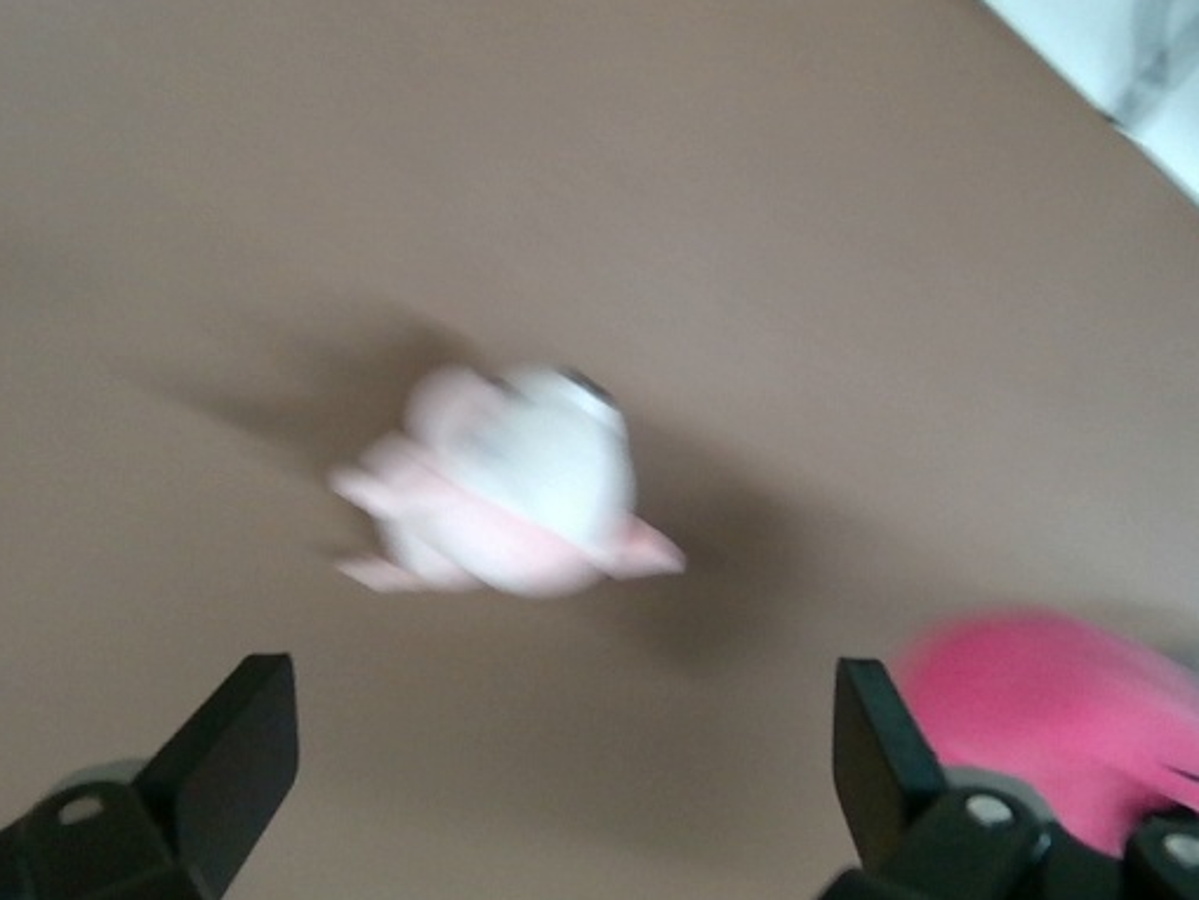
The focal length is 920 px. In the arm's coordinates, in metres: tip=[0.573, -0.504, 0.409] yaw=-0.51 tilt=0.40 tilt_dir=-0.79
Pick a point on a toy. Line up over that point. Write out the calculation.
Toy: pixel (502, 491)
Where the gripper would land: (339, 351)
Gap right in the picture ≈ 0.053 m
Gap up in the picture ≈ -0.044 m
Picture right, in the arm's axes = (cos(yaw), sin(yaw)) = (cos(-0.51), sin(-0.51)) = (0.873, -0.488)
Picture up, in the arm's axes = (-sin(yaw), cos(yaw)) = (0.488, 0.873)
Move = gap right × picture right + gap up × picture up = 0.053 × (0.873, -0.488) + (-0.044) × (0.488, 0.873) = (0.025, -0.064) m
Target = tip + move = (0.573, -0.504) + (0.025, -0.064) = (0.598, -0.568) m
Length of the move = √(0.025² + (-0.064)²) = 0.069 m
Lined up already (within 0.02 m)? 0.069 ≥ 0.02, so no
